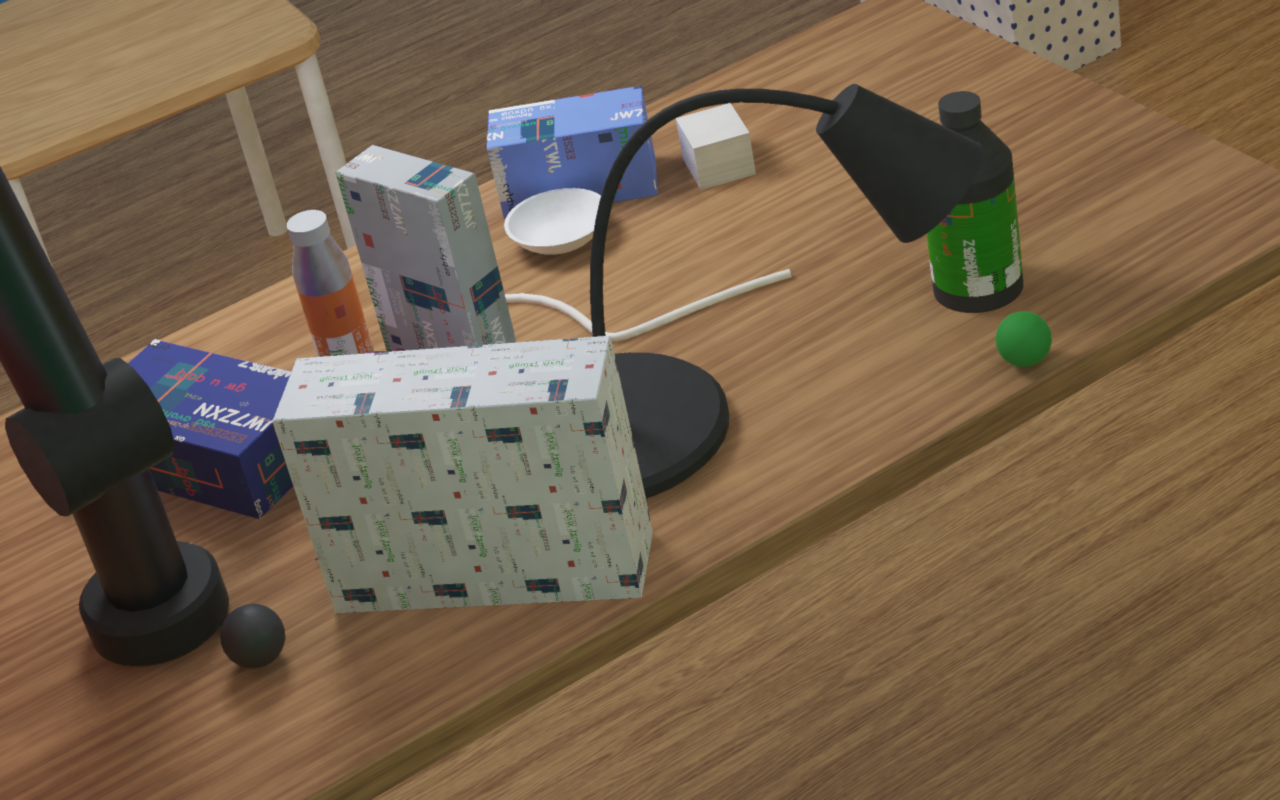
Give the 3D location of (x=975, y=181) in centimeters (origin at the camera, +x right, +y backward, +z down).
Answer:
(24.0, -169.8, -15.6)

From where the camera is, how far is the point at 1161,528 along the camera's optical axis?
255.2 centimetres

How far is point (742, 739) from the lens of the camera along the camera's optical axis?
7.889 ft

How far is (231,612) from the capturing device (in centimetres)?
157.0

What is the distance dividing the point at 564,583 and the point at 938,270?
396mm

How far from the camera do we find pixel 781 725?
241.1 cm

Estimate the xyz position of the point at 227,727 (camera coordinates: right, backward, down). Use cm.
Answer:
(-26.7, -153.8, 21.2)

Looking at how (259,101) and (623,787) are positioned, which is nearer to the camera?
(623,787)

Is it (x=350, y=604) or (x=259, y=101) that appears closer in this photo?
(x=350, y=604)

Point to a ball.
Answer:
[252, 636]

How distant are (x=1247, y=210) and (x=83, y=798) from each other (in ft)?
3.143

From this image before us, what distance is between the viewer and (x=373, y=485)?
5.044 feet

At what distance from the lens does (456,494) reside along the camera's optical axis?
153.4cm

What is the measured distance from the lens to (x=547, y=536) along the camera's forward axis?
1.547 m

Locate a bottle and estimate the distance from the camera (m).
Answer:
(978, 223), 1.718 m

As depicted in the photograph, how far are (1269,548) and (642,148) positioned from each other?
0.933m

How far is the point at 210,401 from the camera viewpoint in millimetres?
1737

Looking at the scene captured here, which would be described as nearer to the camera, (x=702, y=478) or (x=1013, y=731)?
(x=702, y=478)

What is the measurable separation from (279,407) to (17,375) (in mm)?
165
